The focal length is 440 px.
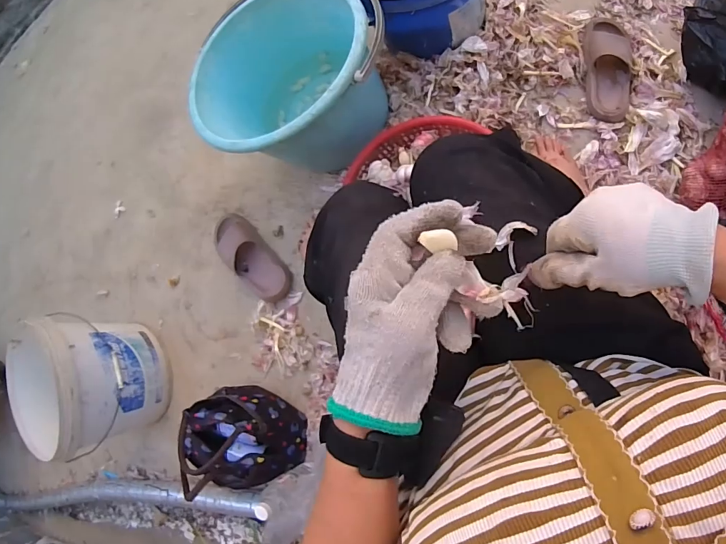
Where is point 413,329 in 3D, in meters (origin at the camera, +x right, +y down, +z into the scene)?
(0.029, 0.033, 0.252)

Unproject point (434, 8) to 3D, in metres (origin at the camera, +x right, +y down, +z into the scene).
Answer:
(0.095, -0.439, 0.627)

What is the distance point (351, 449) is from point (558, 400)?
0.152 m

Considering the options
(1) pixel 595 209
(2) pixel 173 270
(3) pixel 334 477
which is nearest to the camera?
(1) pixel 595 209

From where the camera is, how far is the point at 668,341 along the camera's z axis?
314mm

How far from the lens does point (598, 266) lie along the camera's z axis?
0.250m

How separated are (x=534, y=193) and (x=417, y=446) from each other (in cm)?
25.7

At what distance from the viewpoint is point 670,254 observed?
20.9cm

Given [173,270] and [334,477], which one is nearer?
[334,477]

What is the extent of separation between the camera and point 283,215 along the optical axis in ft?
3.134

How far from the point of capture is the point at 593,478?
6.92 inches

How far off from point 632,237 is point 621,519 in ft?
0.535

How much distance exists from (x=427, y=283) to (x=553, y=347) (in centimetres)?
15.1

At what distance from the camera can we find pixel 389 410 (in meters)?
0.267

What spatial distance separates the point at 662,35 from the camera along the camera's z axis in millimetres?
664

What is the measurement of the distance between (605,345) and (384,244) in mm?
206

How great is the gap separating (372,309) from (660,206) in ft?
0.634

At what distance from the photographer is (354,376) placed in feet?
0.884

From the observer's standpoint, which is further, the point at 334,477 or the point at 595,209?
the point at 334,477

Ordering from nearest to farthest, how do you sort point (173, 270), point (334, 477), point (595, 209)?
point (595, 209), point (334, 477), point (173, 270)

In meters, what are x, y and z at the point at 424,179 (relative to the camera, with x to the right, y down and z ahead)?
(0.059, -0.092, 0.427)

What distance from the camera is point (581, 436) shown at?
0.205 m
